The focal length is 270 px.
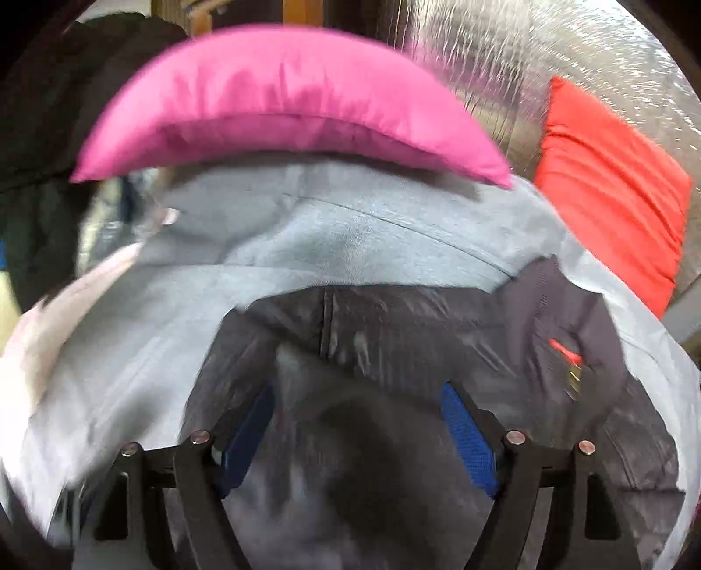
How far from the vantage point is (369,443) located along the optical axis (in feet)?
0.431

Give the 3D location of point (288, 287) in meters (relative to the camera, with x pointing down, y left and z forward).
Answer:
(-0.018, 0.056, 0.220)

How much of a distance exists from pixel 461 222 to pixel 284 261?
0.165 metres

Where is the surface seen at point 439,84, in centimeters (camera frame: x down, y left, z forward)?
(-20.1, -7.6, 17.0)

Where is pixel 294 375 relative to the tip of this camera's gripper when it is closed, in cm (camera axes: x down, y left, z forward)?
(0.4, 3.7, 2.4)

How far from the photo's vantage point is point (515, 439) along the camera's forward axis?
6.6 centimetres

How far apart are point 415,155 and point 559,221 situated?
22.4 cm

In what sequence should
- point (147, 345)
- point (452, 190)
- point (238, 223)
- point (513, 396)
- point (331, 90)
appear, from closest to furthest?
1. point (331, 90)
2. point (513, 396)
3. point (147, 345)
4. point (452, 190)
5. point (238, 223)

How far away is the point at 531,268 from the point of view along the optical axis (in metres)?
0.207

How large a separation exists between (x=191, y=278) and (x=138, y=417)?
0.463ft

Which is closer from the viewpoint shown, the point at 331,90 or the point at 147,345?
the point at 331,90

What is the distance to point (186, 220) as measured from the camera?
287 mm

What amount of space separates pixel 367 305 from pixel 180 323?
165 millimetres

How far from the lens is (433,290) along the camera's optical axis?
0.675 ft

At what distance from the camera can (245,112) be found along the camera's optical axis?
0.143m

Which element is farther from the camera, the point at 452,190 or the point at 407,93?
the point at 452,190

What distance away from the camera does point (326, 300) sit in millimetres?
200

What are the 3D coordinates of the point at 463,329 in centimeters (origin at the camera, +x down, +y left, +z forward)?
(1.6, -8.1, 18.7)

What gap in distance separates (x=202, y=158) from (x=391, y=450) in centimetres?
29.8

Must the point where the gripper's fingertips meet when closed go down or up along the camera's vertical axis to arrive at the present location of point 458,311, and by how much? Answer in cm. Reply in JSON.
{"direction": "up", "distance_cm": 3.4}

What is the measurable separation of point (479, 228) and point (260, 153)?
0.233 meters

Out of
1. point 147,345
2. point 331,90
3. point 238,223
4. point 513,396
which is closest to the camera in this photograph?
point 331,90

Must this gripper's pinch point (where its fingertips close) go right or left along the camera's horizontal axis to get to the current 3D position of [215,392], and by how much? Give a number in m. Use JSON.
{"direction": "left", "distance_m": 0.084}

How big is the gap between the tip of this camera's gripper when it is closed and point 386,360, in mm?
51

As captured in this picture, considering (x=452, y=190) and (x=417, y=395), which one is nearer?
(x=417, y=395)

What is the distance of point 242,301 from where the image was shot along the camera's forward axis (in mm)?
215

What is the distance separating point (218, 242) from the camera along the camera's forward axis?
0.886 feet
